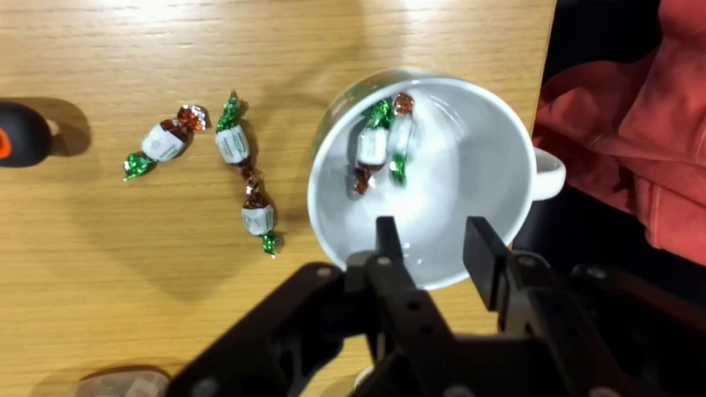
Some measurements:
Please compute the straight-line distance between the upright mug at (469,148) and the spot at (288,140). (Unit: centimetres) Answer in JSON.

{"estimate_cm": 12.2}

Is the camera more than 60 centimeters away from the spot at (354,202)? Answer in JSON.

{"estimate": false}

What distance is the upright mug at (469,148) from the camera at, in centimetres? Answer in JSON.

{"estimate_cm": 27.1}

